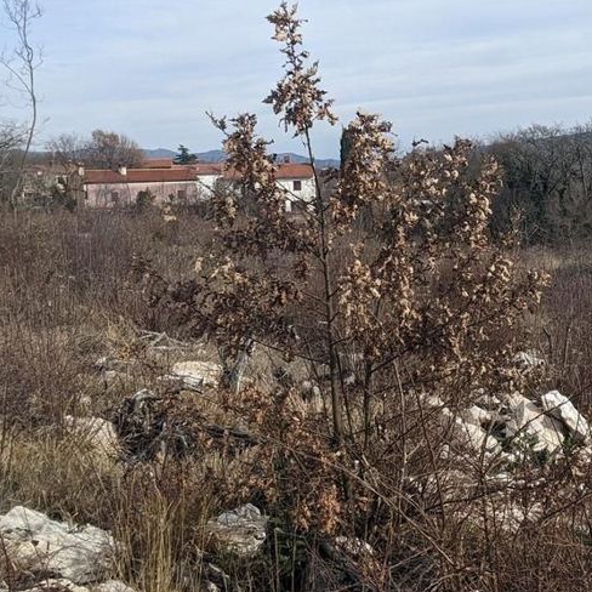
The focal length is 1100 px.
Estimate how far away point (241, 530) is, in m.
5.20
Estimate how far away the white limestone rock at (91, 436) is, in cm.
647.3
